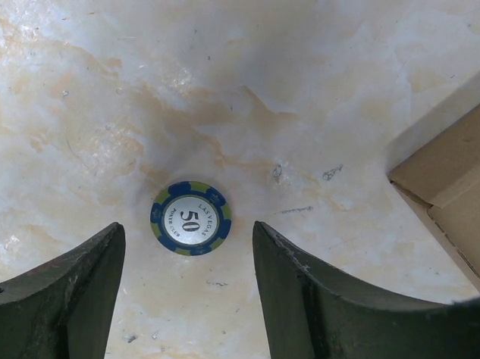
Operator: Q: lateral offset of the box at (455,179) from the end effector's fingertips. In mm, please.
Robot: Looks like 100 millimeters to the right.
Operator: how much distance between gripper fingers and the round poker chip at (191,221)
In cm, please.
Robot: The gap is 1.2 centimeters.
